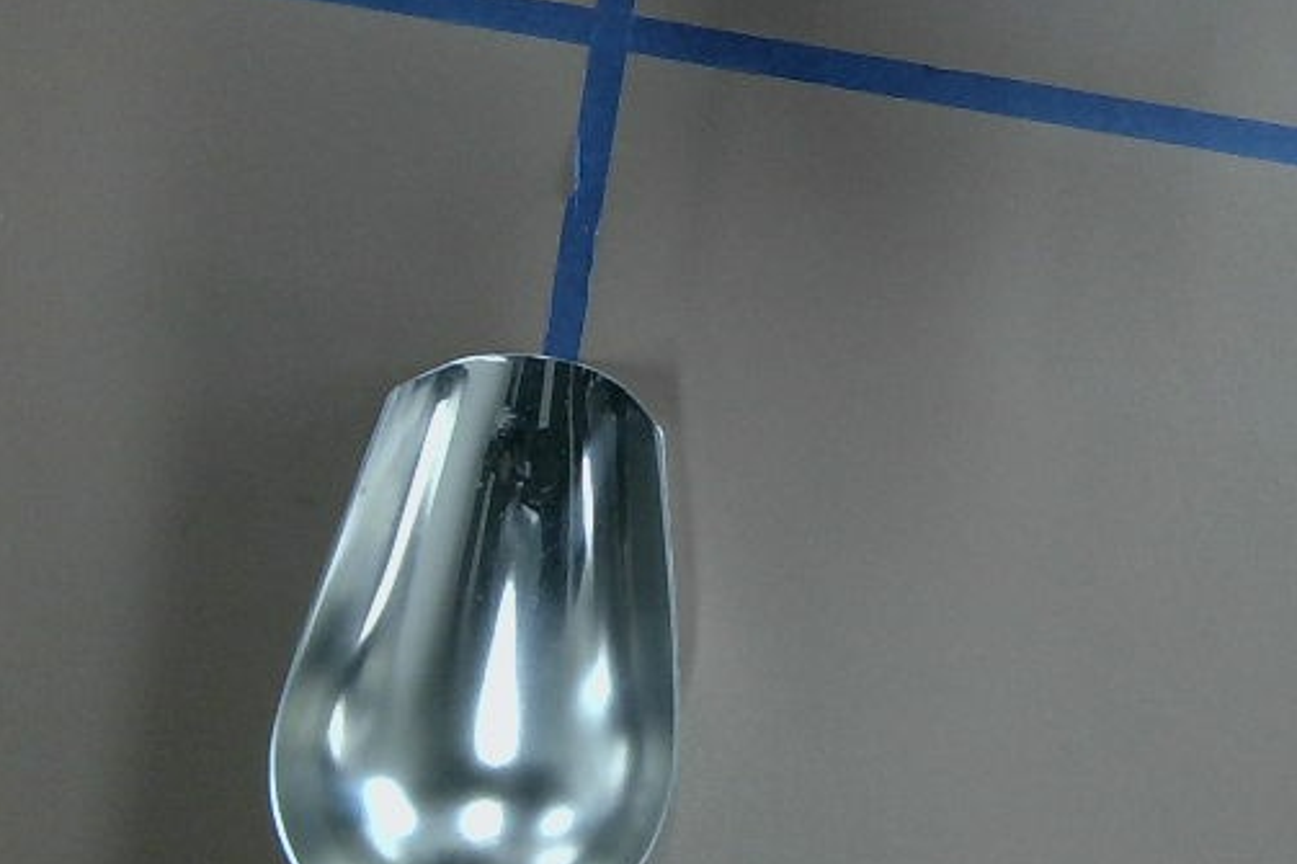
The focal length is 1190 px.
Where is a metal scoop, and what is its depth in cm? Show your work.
Position in the image: (480, 710)
Edges: (290, 678), (674, 694)
Apparent span = √((674 - 290)² + (694 - 678)²) = 384 px
True span ≈ 9.5 cm
Depth = focal length · true span / apparent span = 1190 · 9.5 / 384 = 29.4 cm
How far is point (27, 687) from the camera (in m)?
0.322
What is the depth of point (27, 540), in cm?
32.0
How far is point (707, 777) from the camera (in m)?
0.333
